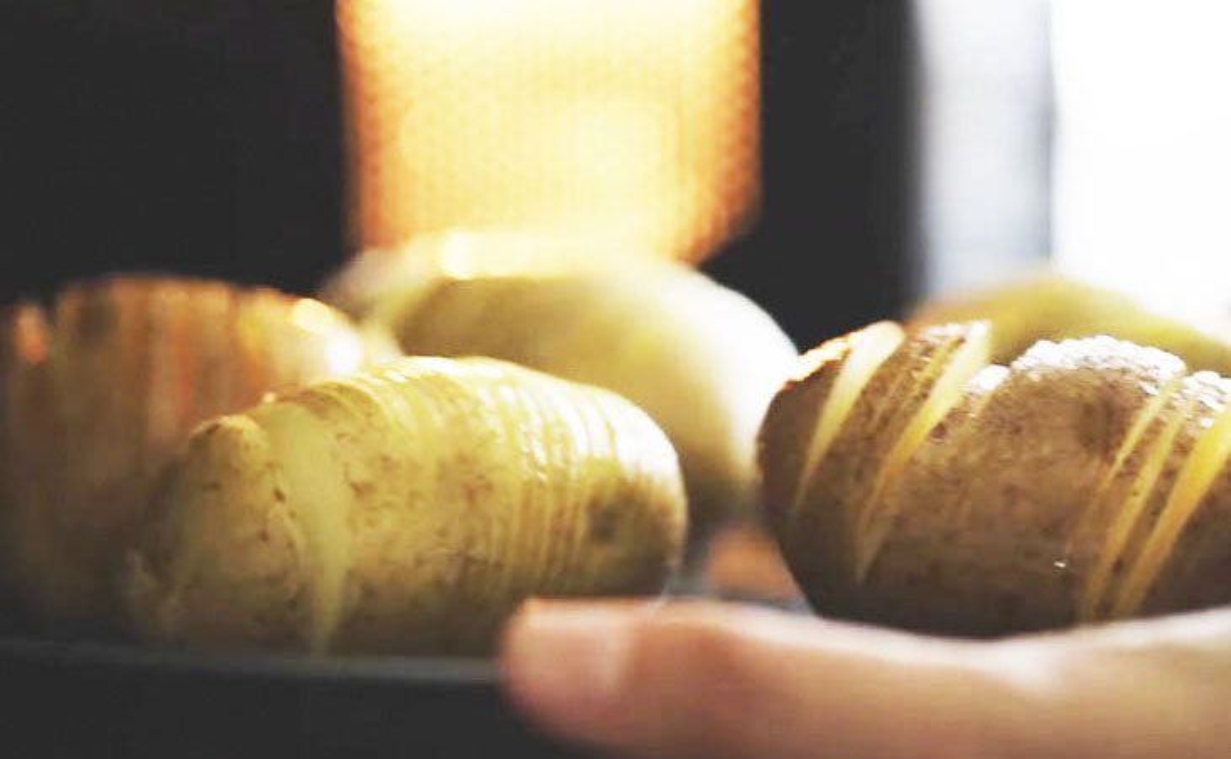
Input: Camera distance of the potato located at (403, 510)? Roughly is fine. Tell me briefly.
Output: Looks like 38 centimeters.
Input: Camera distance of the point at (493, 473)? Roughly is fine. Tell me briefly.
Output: Looks like 38 centimeters.
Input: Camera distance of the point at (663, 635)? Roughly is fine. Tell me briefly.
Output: Looks like 26 centimeters.
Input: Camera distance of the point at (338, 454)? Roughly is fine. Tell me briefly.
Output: Looks like 38 centimeters.
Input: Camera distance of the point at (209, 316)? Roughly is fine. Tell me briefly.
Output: Looks like 46 centimeters.
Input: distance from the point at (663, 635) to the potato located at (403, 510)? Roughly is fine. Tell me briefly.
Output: Best guess: 12 centimeters.
